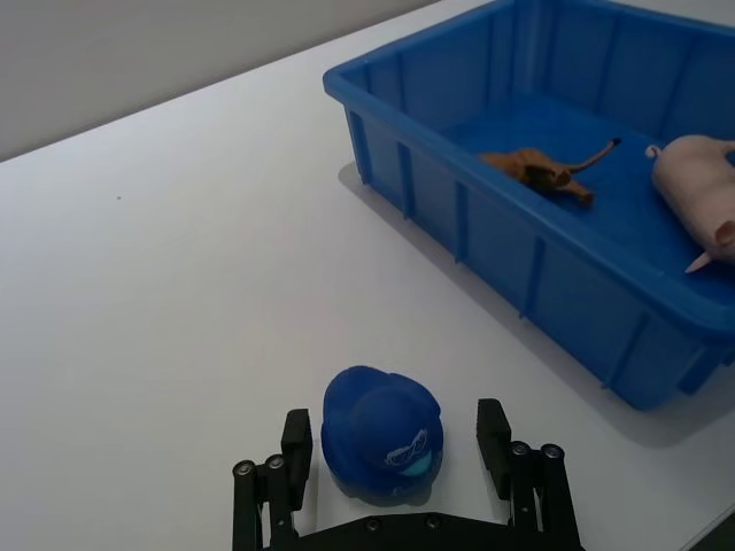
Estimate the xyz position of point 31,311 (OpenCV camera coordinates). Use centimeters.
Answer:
(-18.6, 2.4, 24.7)

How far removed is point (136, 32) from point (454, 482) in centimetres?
43.7

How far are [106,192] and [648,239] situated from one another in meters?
0.342

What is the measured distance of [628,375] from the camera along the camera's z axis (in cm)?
16.7

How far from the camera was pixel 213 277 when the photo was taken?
9.75 inches

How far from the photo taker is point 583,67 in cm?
29.5

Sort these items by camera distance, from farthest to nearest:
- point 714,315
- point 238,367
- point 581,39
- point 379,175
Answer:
point 581,39, point 379,175, point 238,367, point 714,315

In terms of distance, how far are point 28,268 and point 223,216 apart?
0.121 metres

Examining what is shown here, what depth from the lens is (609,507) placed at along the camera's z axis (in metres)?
0.150

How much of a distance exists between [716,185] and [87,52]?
464 millimetres

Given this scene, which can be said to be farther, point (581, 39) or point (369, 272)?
point (581, 39)

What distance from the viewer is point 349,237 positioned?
257 mm

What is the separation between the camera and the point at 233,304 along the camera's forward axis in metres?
0.232

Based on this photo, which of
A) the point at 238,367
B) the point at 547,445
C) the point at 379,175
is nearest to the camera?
the point at 547,445

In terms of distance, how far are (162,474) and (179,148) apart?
25.3cm

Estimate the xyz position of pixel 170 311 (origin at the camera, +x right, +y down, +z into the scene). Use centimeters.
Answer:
(-10.3, 2.3, 23.4)

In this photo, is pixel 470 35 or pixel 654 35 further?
pixel 470 35

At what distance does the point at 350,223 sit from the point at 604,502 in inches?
7.05

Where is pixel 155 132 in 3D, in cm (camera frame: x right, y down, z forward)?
(-17.7, -11.2, 37.1)

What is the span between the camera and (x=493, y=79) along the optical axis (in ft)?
1.039

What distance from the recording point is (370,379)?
0.553 ft

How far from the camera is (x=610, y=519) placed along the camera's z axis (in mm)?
148

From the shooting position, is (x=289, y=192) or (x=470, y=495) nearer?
(x=470, y=495)
